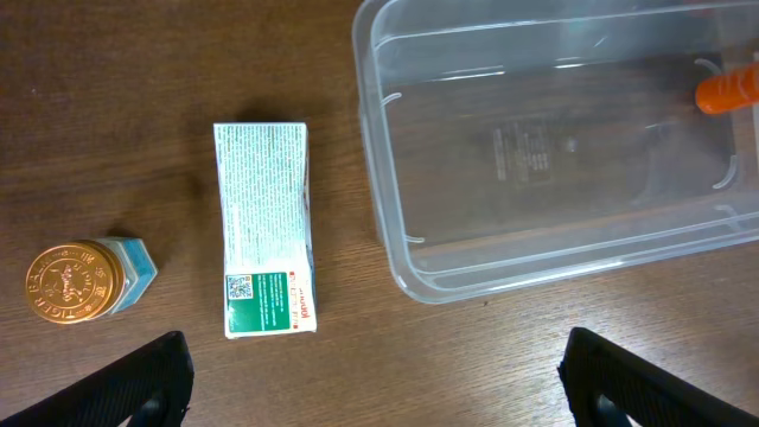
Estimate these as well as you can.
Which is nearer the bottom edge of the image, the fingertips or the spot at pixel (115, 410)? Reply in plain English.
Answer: The spot at pixel (115, 410) is closer to the bottom edge than the fingertips.
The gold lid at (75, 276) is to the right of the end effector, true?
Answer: No.
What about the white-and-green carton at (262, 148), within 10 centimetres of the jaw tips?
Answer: No.
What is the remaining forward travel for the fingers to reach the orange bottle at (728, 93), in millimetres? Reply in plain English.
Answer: Only counting the approach direction, the orange bottle at (728, 93) is forward of the fingertip plane by 213 millimetres.
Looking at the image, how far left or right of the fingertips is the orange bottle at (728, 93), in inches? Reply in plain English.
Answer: Centering the tool tip on the orange bottle at (728, 93) calls for a sideways translation of 9.8 inches right.
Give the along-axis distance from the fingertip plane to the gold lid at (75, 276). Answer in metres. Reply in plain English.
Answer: For the fingertips to be even with the gold lid at (75, 276), the arm must advance 0.077 metres.
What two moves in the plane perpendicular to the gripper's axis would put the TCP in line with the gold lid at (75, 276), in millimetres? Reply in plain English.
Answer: Aligning the claw with the gold lid at (75, 276) in the gripper frame takes 143 millimetres left and 33 millimetres down.
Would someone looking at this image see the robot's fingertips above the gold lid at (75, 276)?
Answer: No.
